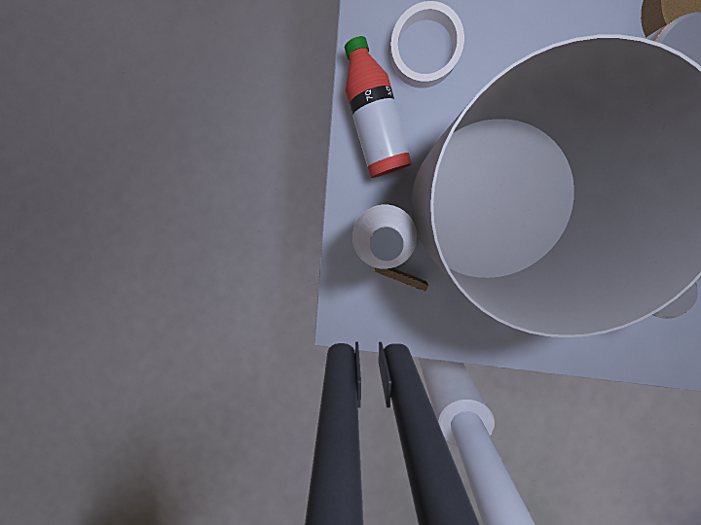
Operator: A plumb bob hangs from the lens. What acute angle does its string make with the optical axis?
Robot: 11°
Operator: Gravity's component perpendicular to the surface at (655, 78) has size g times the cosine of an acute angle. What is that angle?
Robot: 89°
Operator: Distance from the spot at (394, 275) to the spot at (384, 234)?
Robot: 7.6 inches
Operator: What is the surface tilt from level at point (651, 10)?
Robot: 83°
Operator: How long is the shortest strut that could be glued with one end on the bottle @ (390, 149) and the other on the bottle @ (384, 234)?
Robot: 1.5 inches
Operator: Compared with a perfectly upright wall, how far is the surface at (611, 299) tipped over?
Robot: 1°
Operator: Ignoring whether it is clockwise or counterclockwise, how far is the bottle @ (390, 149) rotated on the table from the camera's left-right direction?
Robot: 73°
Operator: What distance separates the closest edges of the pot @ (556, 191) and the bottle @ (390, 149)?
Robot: 0.5 inches
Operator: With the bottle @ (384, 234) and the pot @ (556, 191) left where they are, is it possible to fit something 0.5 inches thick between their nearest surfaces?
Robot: No
